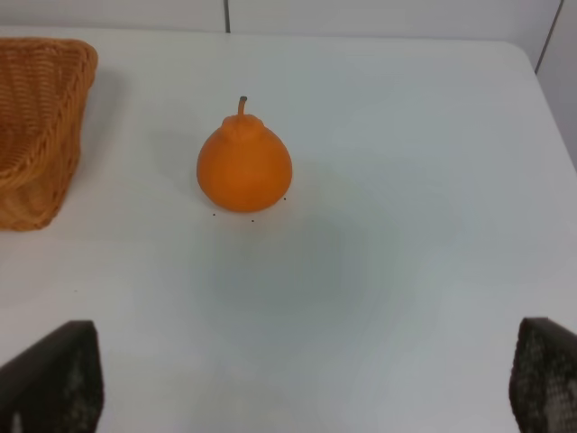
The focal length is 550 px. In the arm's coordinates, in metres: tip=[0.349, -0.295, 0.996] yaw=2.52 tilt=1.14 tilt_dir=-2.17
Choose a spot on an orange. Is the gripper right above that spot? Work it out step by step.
Orange: pixel (244, 165)
Where the gripper would land: below the image
Offset right in the image ≈ -0.040 m
Offset up in the image ≈ 0.281 m
Image right, in the arm's axes = (cos(yaw), sin(yaw)) = (cos(2.52), sin(2.52)) = (-0.813, 0.582)
Image up, in the arm's axes = (-sin(yaw), cos(yaw)) = (-0.582, -0.813)
Move = offset right * image right + offset up * image up = -0.040 * (-0.813, 0.582) + 0.281 * (-0.582, -0.813) = (-0.131, -0.252) m
Goal = tip + move = (0.349, -0.295) + (-0.131, -0.252) = (0.218, -0.547) m
Length of the move = sqrt((-0.131)^2 + (-0.252)^2) = 0.284 m
Lined up (within 0.02 m)? 0.284 >= 0.02, so no
